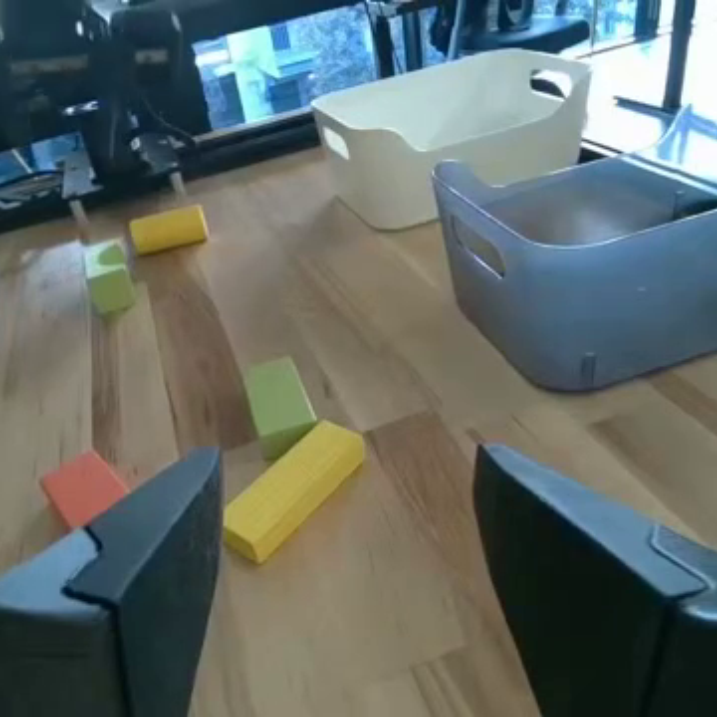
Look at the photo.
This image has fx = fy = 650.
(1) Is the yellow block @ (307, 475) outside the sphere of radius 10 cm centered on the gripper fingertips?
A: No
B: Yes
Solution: B
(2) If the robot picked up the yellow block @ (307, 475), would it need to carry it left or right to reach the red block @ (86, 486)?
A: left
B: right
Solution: A
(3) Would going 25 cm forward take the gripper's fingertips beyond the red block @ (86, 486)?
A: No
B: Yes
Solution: B
